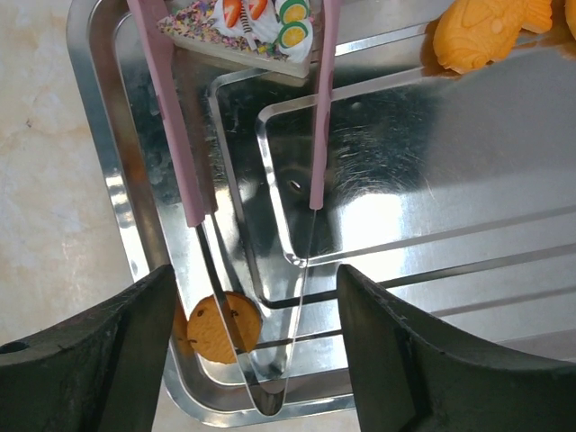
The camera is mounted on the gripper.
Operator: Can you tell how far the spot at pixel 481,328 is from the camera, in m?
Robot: Approximately 0.222 m.
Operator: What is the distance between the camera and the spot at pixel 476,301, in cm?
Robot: It's roughly 22.0 cm from the lens.
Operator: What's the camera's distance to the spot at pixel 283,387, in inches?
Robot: About 9.0 in.
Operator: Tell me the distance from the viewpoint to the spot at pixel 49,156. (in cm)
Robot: The spot at pixel 49,156 sits about 21.5 cm away.
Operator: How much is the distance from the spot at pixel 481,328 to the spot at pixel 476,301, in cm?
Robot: Roughly 1.7 cm in a straight line.
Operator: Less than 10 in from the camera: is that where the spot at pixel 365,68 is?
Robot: Yes
